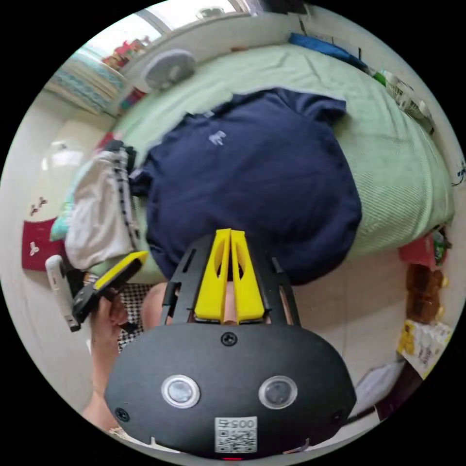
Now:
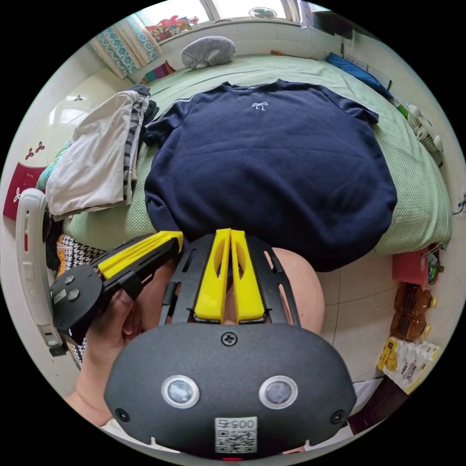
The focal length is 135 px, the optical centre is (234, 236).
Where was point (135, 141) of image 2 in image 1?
[126, 196]
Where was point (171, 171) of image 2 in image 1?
[161, 225]
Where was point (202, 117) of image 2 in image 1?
[173, 162]
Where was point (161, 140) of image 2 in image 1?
[146, 192]
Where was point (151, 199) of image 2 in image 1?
[153, 248]
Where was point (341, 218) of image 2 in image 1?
[299, 247]
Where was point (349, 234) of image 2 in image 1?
[308, 259]
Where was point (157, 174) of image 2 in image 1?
[152, 228]
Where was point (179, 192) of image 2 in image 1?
[171, 243]
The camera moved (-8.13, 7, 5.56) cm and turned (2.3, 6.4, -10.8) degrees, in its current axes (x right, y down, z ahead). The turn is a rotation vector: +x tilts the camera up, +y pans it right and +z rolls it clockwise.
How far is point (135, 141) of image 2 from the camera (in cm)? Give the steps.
In image 1: (126, 196)
Lens distortion: too large to triangulate
Depth by eye ≈ 23.7 cm
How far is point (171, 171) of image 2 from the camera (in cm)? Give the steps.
In image 1: (161, 225)
Lens distortion: too large to triangulate
Depth by eye ≈ 22.3 cm
